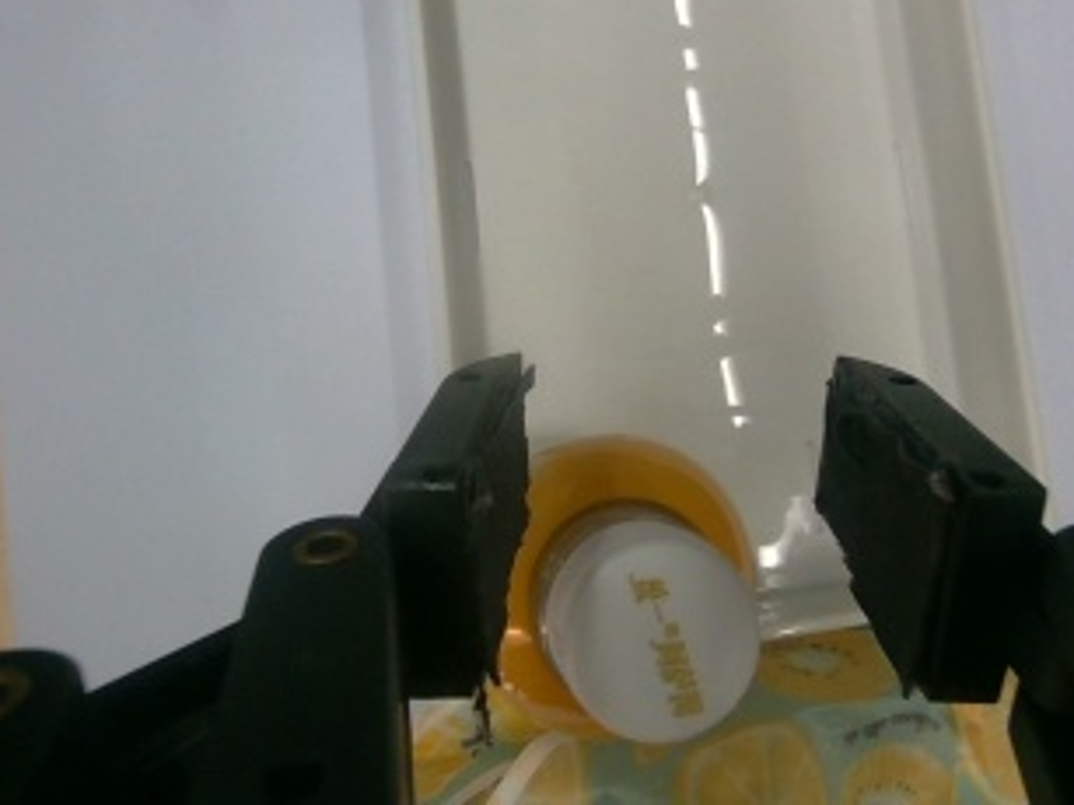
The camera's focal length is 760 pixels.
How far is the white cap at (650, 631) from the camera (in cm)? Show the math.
Physical size ≈ 3.6 cm
Edge pixels: (582, 700), (723, 559)
Size in pixels = √((723 - 582)² + (700 - 559)²) = 199 px
Distance from the camera = focal length · physical size / size in pixels = 760 · 3.6 / 199 = 13.7 cm
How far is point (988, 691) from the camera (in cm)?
8.0
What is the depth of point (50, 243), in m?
0.26
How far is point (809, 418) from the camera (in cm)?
29.3
